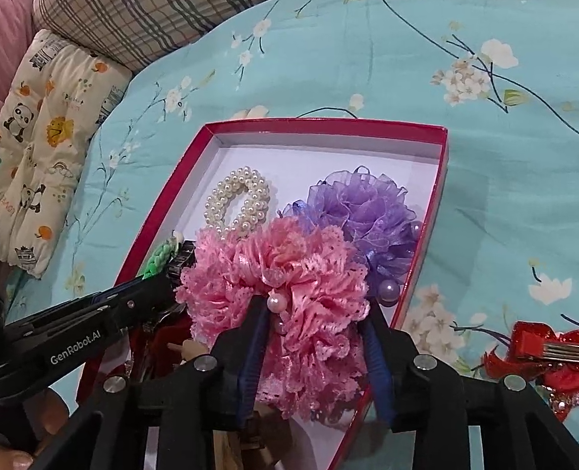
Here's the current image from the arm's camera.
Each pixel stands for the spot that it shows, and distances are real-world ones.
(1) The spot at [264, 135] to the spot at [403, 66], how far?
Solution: 12.4 cm
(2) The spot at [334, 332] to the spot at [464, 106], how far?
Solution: 17.6 cm
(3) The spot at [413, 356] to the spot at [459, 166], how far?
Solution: 13.7 cm
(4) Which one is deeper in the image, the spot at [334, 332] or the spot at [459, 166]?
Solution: the spot at [459, 166]
